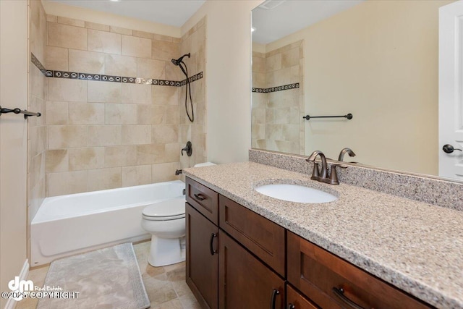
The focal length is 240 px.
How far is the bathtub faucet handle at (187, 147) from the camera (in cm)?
310.9
